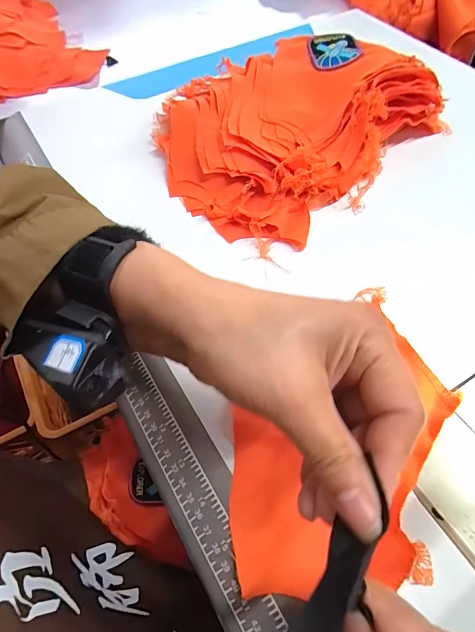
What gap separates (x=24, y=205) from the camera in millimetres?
222

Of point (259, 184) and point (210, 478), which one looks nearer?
point (210, 478)

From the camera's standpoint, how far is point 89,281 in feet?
0.64

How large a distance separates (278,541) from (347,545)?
74 mm

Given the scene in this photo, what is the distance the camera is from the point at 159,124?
418 mm

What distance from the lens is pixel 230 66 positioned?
42.2 cm

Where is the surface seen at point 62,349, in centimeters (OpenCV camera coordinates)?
(-8.3, 1.6, 18.5)

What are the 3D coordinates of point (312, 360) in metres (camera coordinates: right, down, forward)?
(0.030, 0.018, 0.156)

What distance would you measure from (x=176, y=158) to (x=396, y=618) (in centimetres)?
36.1

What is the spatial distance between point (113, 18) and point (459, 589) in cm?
113.9

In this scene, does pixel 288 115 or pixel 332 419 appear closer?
pixel 332 419

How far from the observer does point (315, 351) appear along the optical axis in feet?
0.52

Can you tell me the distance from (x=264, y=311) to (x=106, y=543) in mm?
262

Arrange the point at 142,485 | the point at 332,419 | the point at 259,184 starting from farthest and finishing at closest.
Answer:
the point at 142,485, the point at 259,184, the point at 332,419

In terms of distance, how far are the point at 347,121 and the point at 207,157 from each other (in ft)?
0.42

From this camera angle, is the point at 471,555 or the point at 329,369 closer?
the point at 329,369

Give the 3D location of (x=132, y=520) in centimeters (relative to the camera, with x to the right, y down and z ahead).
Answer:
(-9.4, 18.3, 34.8)

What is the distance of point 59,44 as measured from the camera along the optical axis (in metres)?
0.53

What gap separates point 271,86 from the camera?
38.9 centimetres

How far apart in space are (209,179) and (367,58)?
0.20 meters

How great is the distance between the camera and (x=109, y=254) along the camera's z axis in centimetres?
19.2

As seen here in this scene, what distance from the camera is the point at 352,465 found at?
0.15 metres

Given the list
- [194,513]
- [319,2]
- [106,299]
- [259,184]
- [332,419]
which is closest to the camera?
[332,419]
